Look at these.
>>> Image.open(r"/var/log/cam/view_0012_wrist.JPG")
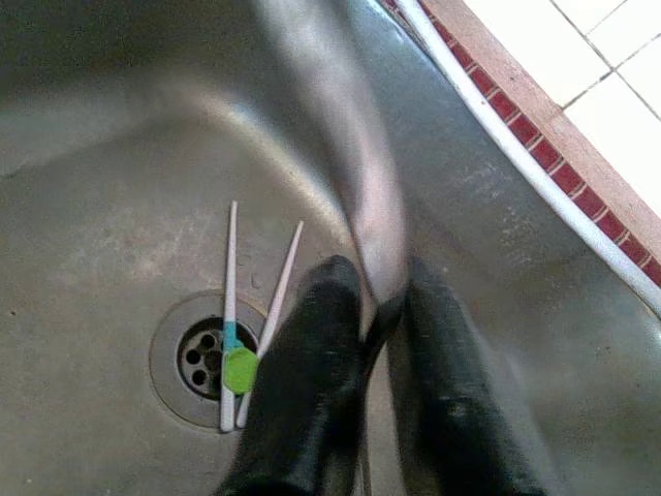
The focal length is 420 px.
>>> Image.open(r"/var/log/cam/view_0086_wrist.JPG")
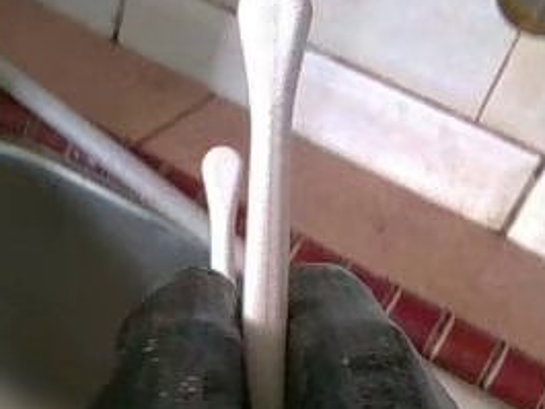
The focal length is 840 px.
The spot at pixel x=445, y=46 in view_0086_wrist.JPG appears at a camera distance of 32 centimeters.
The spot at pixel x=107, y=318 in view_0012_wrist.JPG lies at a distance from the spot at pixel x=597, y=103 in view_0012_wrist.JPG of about 34 centimeters.
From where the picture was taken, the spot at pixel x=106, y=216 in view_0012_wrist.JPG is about 25 centimeters away.
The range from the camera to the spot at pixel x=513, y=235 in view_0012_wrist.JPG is 26 centimeters.
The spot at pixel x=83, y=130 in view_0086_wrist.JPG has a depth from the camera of 31 centimeters.
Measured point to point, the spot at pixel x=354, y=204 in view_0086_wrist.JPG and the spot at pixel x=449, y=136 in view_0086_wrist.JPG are 5 centimeters apart.
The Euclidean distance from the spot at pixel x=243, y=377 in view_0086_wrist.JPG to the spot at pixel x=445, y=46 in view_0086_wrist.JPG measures 27 centimeters.
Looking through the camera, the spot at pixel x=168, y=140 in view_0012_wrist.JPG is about 30 centimeters away.
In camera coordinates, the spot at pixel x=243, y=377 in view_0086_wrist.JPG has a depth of 7 centimeters.
